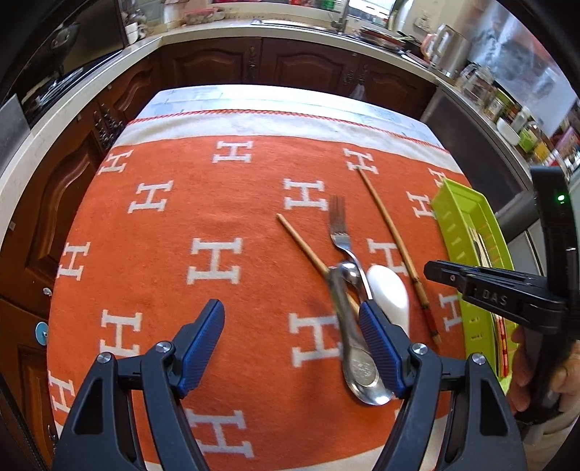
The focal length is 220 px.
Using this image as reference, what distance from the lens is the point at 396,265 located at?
218 mm

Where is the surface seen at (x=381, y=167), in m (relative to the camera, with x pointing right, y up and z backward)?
(0.135, 0.114, -0.292)

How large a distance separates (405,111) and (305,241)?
0.982 m

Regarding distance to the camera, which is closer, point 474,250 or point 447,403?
point 447,403

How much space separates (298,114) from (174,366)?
0.372 meters

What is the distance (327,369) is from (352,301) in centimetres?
6.3

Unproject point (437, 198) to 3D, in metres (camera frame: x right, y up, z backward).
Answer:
(0.213, 0.069, -0.264)

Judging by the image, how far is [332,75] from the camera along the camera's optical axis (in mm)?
644

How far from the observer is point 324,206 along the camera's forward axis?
0.238 m

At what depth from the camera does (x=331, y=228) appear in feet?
0.737

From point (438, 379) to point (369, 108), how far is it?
0.520m

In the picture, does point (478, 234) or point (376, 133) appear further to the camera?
point (376, 133)

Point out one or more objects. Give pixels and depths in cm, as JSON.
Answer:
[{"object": "white ceramic spoon", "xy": [390, 294], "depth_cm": 18.4}, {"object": "orange H-patterned cloth", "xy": [218, 188], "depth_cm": 22.7}, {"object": "bare chopstick", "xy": [308, 250], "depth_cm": 20.4}, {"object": "blurred steel spoon", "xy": [357, 366], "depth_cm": 15.6}, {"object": "fork", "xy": [339, 228], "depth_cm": 22.5}]

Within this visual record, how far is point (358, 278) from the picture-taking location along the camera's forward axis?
19.5 cm

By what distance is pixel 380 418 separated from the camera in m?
0.142

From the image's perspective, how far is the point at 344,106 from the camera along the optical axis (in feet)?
1.258

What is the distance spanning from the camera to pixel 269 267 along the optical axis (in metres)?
0.196

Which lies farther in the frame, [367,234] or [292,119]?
[292,119]
